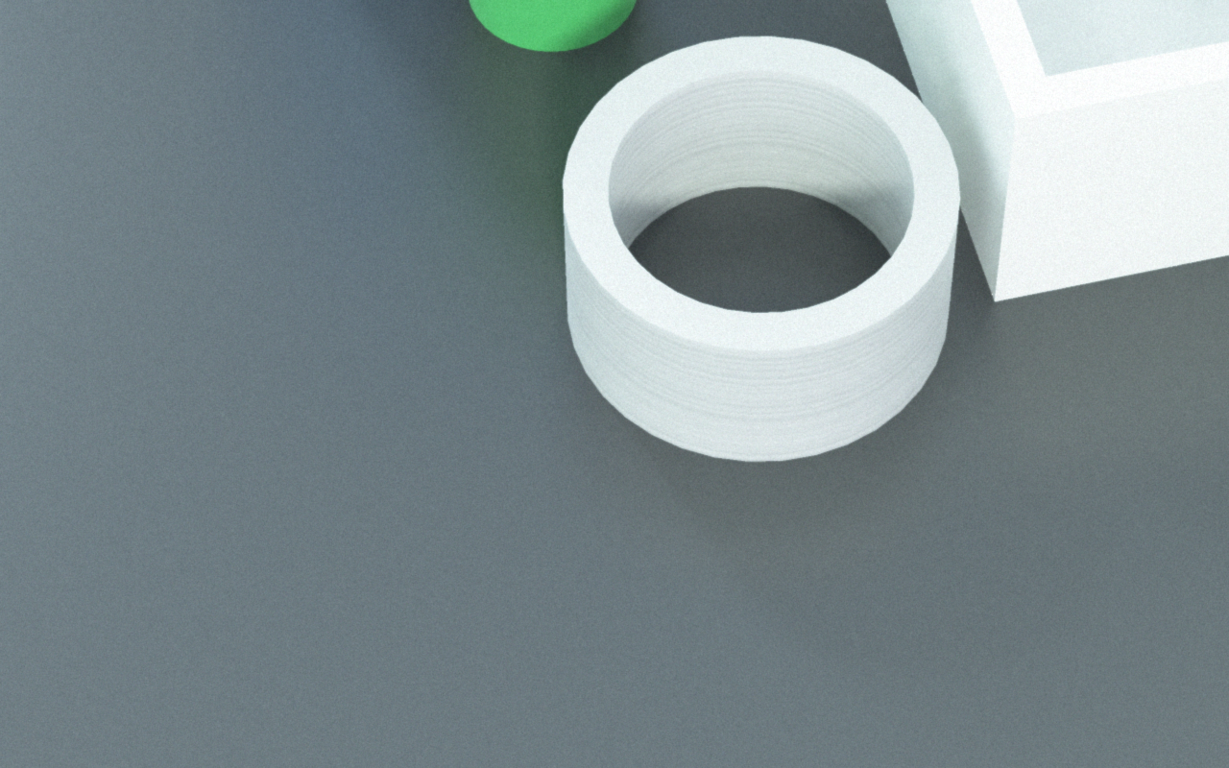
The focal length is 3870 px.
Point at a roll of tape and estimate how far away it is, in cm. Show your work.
Position in the image: (759, 140)
Endpoints: (761, 36), (761, 460)
Apparent size = 460 − 36 = 424 px
Real size ≈ 10.9 cm
Distance from the camera = focal length × real size ÷ apparent size = 3870 × 10.9 ÷ 424 = 99.5 cm
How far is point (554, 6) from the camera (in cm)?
102.8
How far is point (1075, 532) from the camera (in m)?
0.96
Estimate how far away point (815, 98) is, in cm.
98.5
